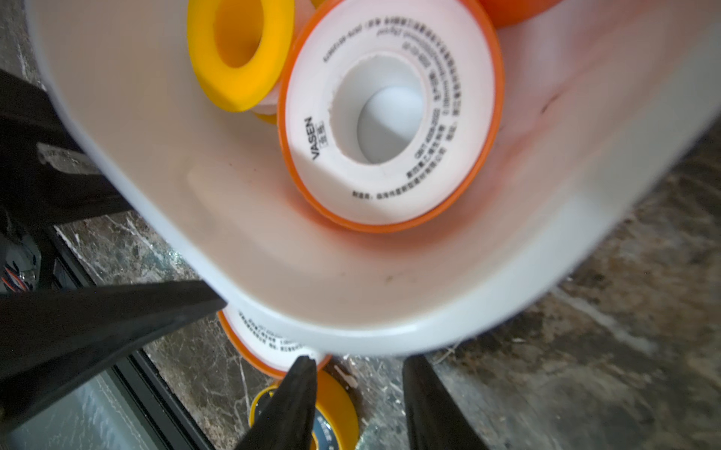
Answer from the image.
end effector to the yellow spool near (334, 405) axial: 0.8 centimetres
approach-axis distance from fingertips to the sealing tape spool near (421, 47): 2.4 centimetres
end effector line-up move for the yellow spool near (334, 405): left by 1.2 centimetres, down by 3.7 centimetres
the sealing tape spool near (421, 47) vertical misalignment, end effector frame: up by 9.8 centimetres
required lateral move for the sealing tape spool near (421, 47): right
